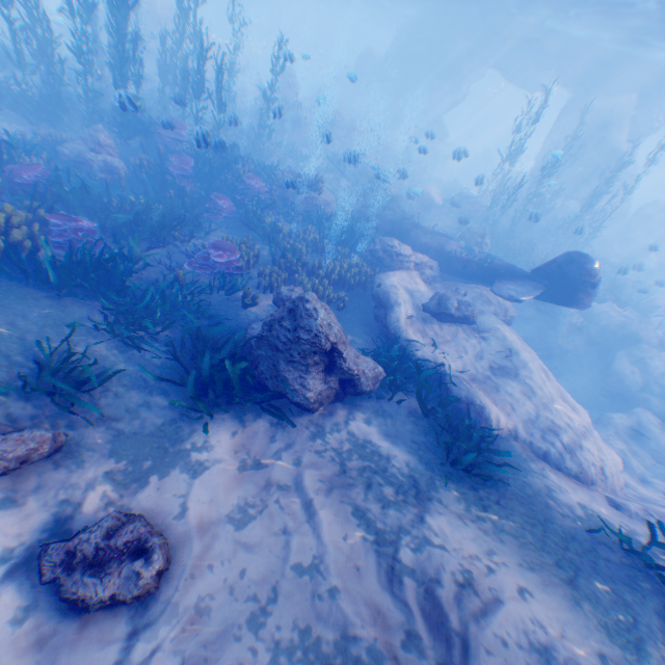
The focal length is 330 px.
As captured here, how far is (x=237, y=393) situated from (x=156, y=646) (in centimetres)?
351

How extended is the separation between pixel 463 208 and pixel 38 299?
18260mm

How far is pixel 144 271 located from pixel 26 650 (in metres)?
7.60

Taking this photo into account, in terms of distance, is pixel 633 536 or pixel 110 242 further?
pixel 110 242

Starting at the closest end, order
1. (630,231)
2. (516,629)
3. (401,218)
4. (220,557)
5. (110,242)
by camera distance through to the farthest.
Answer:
(516,629)
(220,557)
(110,242)
(401,218)
(630,231)

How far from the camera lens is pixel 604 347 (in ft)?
56.4

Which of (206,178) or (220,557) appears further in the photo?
(206,178)

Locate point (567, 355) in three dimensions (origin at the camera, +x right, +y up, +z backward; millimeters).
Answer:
(12663, -1258, -17891)

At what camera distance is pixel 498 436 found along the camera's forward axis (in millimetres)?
7469

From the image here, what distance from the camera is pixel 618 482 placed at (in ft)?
25.6

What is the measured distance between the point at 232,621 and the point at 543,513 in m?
4.88

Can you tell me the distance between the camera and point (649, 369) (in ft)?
49.3

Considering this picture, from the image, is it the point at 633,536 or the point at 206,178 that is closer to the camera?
the point at 633,536

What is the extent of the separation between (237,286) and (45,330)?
4.20m

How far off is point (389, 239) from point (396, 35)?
113ft

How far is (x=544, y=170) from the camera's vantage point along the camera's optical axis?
58.2 feet

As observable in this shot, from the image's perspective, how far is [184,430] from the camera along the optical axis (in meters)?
5.82

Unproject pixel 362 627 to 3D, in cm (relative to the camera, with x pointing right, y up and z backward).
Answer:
(32, -314, -354)

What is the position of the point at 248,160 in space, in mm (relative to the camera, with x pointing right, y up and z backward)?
(-3697, 7600, -14695)

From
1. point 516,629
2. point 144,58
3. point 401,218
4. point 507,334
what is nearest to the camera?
point 516,629

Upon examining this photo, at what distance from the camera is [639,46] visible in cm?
2191

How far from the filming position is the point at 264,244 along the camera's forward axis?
39.9 feet

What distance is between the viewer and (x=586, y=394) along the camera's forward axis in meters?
17.3
